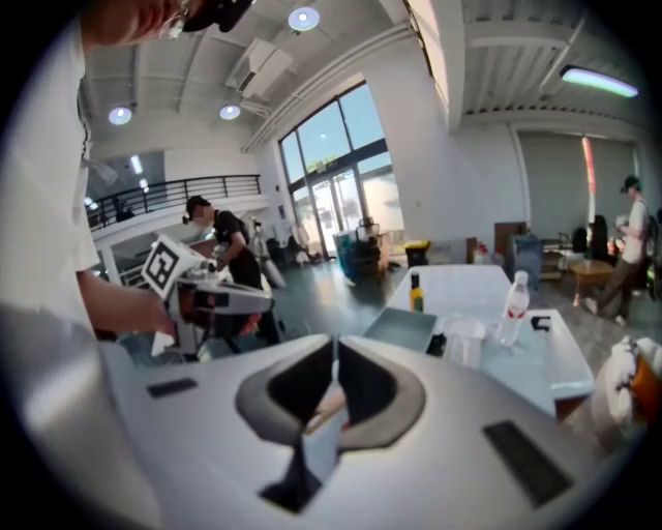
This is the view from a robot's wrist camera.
| depth to pixel (363, 233) | 2.97 metres |
| measured depth of pixel (426, 225) | 2.69 metres |
| pixel (443, 163) to pixel (456, 260) dist | 1.76 metres |
